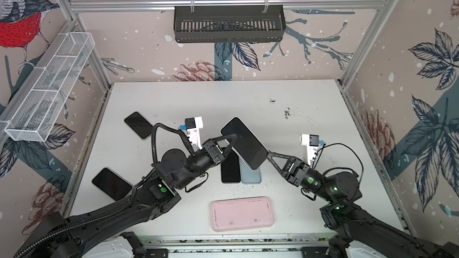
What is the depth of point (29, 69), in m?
0.778
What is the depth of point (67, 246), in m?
0.413
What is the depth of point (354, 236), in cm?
59.1
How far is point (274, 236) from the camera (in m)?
0.810
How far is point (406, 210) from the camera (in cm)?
88.7
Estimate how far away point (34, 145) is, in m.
0.792
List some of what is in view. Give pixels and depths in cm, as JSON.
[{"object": "black phone", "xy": [110, 178], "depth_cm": 92.4}, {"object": "pink phone case", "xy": [251, 212], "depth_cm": 80.8}]
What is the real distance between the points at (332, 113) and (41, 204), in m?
1.176
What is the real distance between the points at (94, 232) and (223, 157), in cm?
32.3
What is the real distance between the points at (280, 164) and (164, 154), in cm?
33.4
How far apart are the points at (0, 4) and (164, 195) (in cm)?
68.7
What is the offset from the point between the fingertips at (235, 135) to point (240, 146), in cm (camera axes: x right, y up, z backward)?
1.3, -3.0, -0.5
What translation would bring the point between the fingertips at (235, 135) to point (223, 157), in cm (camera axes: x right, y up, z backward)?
-3.6, -5.2, 4.9
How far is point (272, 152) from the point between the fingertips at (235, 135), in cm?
11.5
